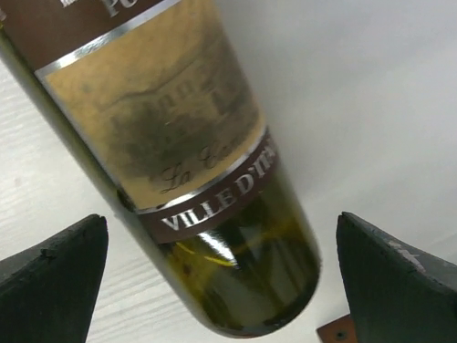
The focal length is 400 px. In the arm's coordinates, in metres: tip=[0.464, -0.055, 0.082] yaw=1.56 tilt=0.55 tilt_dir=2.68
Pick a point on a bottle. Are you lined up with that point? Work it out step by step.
Bottle: pixel (98, 23)
Going straight down, the gripper lands at: (220, 223)
Offset right in the picture ~ -0.036 m
Offset up in the picture ~ 0.072 m
Picture right, in the arm's axes = (cos(yaw), sin(yaw)) = (cos(1.56), sin(1.56)) = (0.011, 1.000)
Picture up, in the arm's axes = (-sin(yaw), cos(yaw)) = (-1.000, 0.011)
Move = offset right * picture right + offset up * picture up = -0.036 * (0.011, 1.000) + 0.072 * (-1.000, 0.011) = (-0.072, -0.035) m
Goal = tip + move = (0.464, -0.055) + (-0.072, -0.035) = (0.392, -0.090) m
Length of the move = sqrt((-0.072)**2 + (-0.035)**2) = 0.080 m
Lined up (within 0.02 m)? 0.080 >= 0.02, so no
